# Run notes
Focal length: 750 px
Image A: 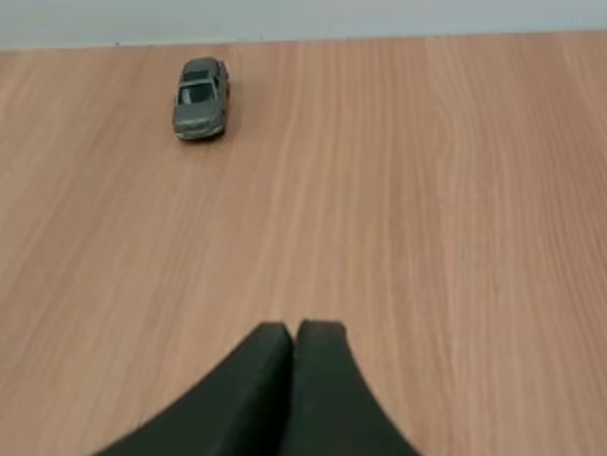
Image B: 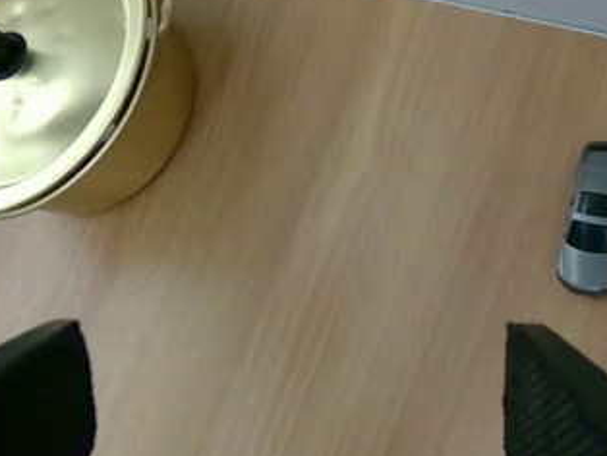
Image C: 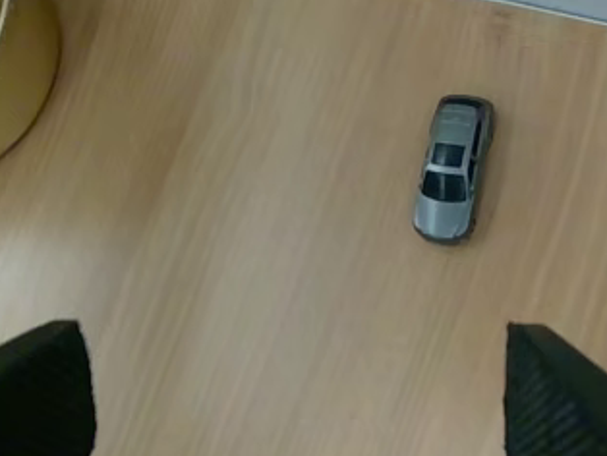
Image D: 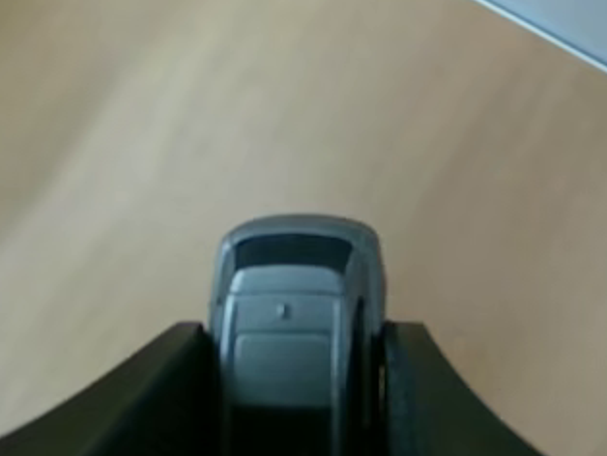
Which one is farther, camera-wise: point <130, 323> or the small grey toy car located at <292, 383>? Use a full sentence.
Checking point <130, 323> against the small grey toy car located at <292, 383>, the farther from the camera turns out to be point <130, 323>.
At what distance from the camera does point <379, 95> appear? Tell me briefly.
The camera sees point <379, 95> at a depth of 18.7 centimetres.
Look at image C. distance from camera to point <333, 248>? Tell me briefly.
The photo places point <333, 248> at a depth of 35.0 centimetres.
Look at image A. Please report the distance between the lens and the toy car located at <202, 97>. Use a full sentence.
Relative to the camera, the toy car located at <202, 97> sits at a depth of 40.6 centimetres.
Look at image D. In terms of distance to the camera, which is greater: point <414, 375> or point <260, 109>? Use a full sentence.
Checking point <414, 375> against point <260, 109>, the farther from the camera turns out to be point <260, 109>.
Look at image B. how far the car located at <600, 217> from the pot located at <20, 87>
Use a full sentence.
The segment joining the car located at <600, 217> and the pot located at <20, 87> has a length of 28.6 centimetres.
